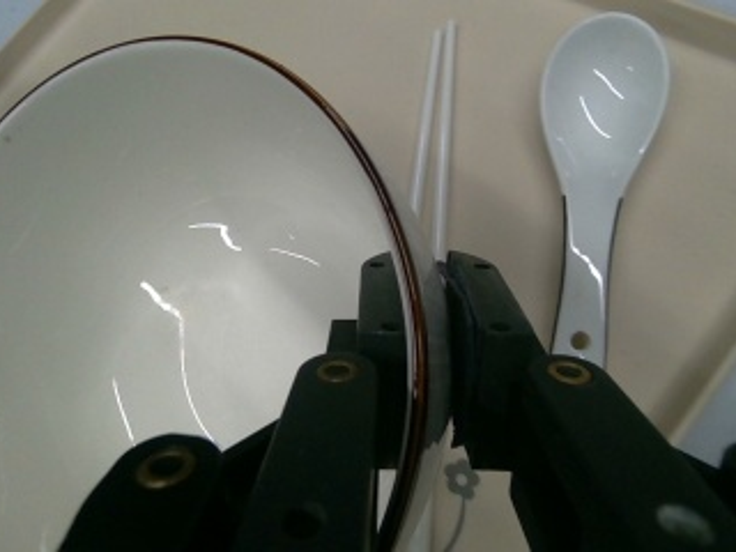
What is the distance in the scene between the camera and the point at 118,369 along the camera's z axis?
0.18 m

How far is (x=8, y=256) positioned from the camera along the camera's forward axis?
0.16 metres

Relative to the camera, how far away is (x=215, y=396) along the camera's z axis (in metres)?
0.18

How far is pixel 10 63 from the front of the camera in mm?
293

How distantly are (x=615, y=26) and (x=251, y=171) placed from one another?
0.14 meters

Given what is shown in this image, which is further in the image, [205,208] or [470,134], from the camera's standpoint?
[470,134]

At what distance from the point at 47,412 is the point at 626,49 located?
23.5 centimetres

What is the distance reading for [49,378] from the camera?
171 millimetres

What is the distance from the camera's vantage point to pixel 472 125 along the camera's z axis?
0.20 meters

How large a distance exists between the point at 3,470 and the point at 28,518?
0.02m

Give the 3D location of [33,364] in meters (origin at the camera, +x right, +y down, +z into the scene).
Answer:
(-0.112, 0.030, 0.169)

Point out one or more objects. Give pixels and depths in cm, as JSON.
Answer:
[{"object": "white spoon", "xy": [596, 127], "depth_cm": 17.5}]

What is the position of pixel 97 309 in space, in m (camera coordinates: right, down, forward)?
(-0.094, 0.012, 0.175)

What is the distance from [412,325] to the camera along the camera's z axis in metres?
0.08

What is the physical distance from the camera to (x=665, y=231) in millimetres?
169

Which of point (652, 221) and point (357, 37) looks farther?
point (357, 37)

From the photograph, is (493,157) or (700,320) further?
(493,157)

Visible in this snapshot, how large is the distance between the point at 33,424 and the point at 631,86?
9.18 inches
